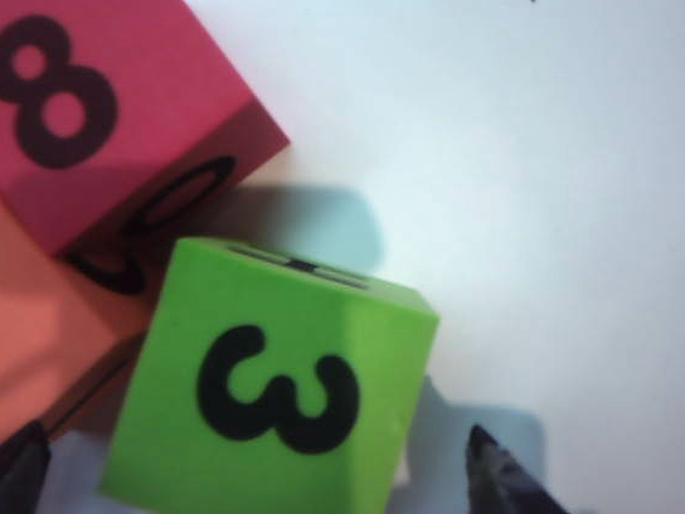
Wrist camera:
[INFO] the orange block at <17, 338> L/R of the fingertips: left
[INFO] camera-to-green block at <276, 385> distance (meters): 0.10
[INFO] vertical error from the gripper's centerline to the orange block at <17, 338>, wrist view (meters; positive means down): -0.01
